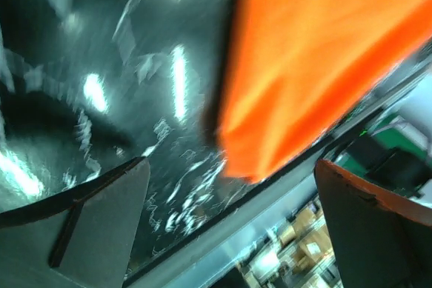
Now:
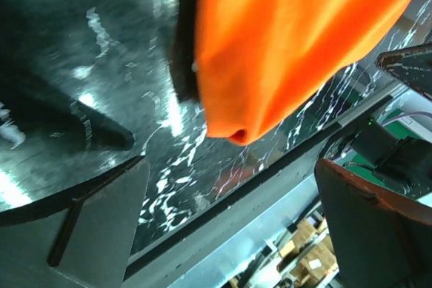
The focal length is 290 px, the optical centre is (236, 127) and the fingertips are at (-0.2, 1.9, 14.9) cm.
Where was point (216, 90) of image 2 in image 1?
[233, 151]
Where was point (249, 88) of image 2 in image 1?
[257, 149]
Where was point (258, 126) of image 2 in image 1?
[264, 171]
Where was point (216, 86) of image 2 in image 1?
[234, 149]
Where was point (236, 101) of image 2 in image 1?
[248, 157]
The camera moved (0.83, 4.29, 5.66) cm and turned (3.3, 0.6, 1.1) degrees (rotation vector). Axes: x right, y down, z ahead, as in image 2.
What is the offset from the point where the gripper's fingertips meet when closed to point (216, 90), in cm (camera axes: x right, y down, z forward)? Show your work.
In image 1: (233, 151)
Lens distortion: small
Corrected for the turn = (233, 151) rotated by (-3.3, -0.6, -1.1) degrees = (231, 168)
Parallax in y = 168 - 90 = 78 px
Pixels from centre = 168 - 127 = 41 px
Depth = (focal length × move down - pixels from centre × move ahead) / parallax = (290 × 4.29 - 41 × 5.66) / 78 = (1244.1 - 232.06) / 78 = 1012.04 / 78 = 13.0 cm
Right of the camera = (x - centre x) × depth / focal length = (216 - 236) × 13.0 / 290 = -0.9 cm
Down from the camera = (y - centre y) × depth / focal length = (90 - 127) × 13.0 / 290 = -1.7 cm
From the fingertips = (right, down, depth) - fingertips = (-0.9, -1.7, 13.0) - (-0.2, 1.9, 14.9) = (-0.7, -3.6, -1.9) cm
Would the fingertips close on that exact spot? no
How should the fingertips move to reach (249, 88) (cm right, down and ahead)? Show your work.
In image 1: (257, 149)
Lens distortion: small
Corrected for the turn = (257, 149) rotated by (-3.3, -0.6, -1.1) degrees = (255, 165)
Parallax in y = 165 - 88 = 77 px
Pixels from centre = 165 - 127 = 38 px
Depth = (focal length × move down - pixels from centre × move ahead) / parallax = (290 × 4.29 - 38 × 5.66) / 77 = (1244.1 - 215.08) / 77 = 1029.02 / 77 = 13.4 cm
Right of the camera = (x - centre x) × depth / focal length = (249 - 236) × 13.4 / 290 = 0.6 cm
Down from the camera = (y - centre y) × depth / focal length = (88 - 127) × 13.4 / 290 = -1.8 cm
From the fingertips = (right, down, depth) - fingertips = (0.6, -1.8, 13.4) - (-0.2, 1.9, 14.9) = (0.8, -3.7, -1.5) cm
Would the fingertips close on that exact spot? no
